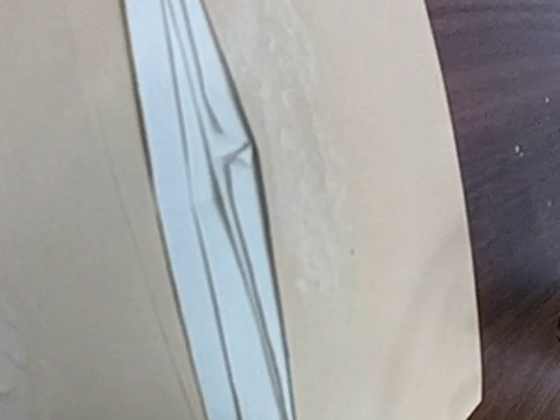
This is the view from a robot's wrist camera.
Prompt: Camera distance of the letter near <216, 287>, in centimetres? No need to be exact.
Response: About 10 cm from the camera.

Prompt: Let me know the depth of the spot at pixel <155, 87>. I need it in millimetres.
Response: It's about 92 mm away.

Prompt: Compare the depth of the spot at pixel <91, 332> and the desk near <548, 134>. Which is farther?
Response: Probably the desk near <548, 134>.

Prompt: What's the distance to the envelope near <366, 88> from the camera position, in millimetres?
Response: Around 131 mm.

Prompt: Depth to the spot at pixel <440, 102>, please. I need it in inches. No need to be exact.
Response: The depth is 6 in.

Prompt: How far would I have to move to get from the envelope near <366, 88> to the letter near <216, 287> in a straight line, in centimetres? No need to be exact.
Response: My estimate is 7 cm.

